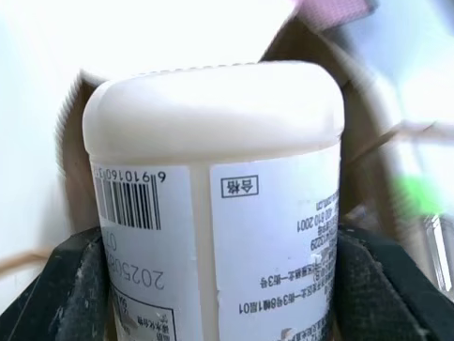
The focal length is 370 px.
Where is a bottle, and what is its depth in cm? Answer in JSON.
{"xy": [215, 160], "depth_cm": 6.6}
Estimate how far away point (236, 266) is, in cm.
6.9
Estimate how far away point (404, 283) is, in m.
0.066
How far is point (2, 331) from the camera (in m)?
0.061
